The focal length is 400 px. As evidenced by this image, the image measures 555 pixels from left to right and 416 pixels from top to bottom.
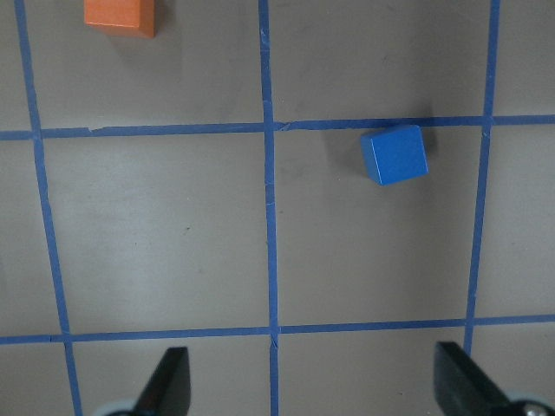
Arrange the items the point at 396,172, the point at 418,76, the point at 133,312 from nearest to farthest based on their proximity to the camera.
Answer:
1. the point at 396,172
2. the point at 418,76
3. the point at 133,312

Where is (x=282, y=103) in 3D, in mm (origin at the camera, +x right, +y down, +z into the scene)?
(3, -111, 428)

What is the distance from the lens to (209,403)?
503 mm

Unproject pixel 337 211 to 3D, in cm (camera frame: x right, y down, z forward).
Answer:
(6.6, 0.4, 45.5)

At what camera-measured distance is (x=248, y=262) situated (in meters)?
0.465

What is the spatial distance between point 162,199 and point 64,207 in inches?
4.26

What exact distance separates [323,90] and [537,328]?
1.284 ft

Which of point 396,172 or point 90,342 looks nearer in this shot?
point 396,172

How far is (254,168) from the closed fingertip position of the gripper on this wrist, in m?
0.302

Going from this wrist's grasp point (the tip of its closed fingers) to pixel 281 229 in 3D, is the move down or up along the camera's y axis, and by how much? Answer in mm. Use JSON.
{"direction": "up", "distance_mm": 34}

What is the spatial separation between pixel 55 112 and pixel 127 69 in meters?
0.089

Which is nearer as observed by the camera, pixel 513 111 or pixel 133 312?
pixel 513 111

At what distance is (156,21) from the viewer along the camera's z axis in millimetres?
407

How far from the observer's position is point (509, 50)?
0.423 meters

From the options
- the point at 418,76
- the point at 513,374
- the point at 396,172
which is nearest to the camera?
the point at 396,172

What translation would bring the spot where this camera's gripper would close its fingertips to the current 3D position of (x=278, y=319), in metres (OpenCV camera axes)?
(-0.012, 0.075, 0.321)

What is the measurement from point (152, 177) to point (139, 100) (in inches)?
3.23

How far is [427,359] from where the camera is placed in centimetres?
49.9

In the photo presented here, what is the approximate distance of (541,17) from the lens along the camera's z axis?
0.417 meters

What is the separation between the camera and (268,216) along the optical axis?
1.489 ft

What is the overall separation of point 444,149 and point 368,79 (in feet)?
0.374

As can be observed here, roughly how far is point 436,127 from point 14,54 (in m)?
0.448

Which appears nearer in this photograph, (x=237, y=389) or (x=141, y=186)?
(x=141, y=186)

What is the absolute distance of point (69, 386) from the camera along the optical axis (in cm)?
49.2

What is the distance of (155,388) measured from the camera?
0.116 meters

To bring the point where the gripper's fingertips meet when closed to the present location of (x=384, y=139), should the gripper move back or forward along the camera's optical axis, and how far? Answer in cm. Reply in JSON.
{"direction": "forward", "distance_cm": 23.1}

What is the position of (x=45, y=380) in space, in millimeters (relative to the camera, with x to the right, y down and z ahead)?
(-285, 211, 489)
